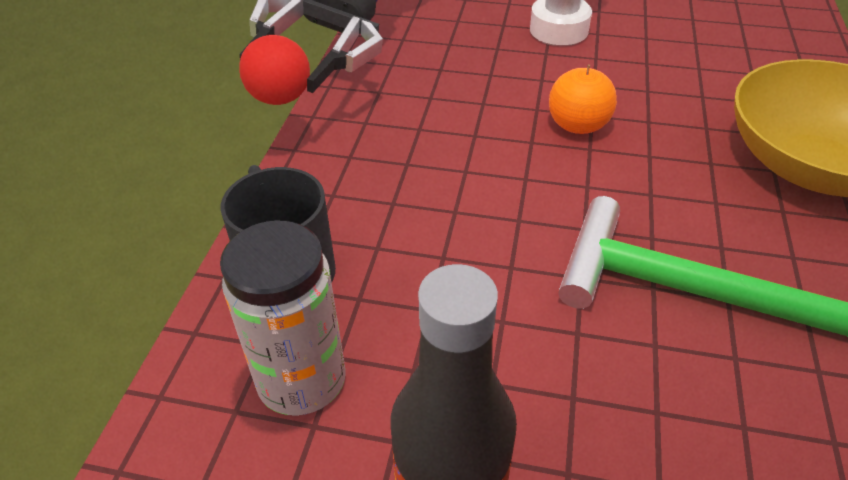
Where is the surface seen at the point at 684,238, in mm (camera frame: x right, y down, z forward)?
(228, -1, 604)

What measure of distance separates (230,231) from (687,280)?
13.94 inches

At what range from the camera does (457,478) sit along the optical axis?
1.008ft

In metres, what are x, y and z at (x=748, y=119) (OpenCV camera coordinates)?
(0.323, -0.120, 0.688)

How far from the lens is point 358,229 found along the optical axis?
0.616m

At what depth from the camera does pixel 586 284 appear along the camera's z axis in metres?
0.535

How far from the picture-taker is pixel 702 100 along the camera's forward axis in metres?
0.750

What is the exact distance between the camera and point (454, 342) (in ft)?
0.851

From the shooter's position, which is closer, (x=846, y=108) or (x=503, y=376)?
(x=503, y=376)

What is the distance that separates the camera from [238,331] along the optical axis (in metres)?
0.431

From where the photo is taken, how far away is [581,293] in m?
0.537

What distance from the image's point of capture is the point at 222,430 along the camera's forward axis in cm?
47.9

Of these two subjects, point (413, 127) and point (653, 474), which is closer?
point (653, 474)

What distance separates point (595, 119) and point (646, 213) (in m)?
0.111

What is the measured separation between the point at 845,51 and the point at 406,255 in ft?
1.994

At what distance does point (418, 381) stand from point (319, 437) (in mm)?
203

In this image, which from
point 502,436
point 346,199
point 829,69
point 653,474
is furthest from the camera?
point 829,69
